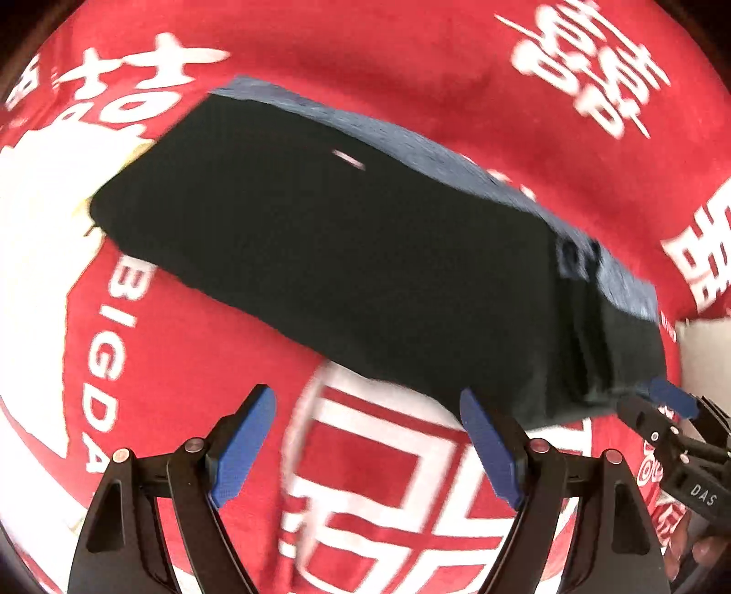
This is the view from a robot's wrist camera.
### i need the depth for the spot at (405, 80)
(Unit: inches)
Close to 8.0 in.

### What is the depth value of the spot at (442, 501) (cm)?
Depth: 15.3 cm.

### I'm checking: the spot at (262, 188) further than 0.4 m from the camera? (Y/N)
N

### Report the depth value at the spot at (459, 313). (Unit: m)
Its depth is about 0.180 m.

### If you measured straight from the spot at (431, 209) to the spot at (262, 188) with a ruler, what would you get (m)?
Best guess: 0.122 m.

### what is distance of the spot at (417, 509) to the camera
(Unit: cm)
The depth is 15.0 cm.

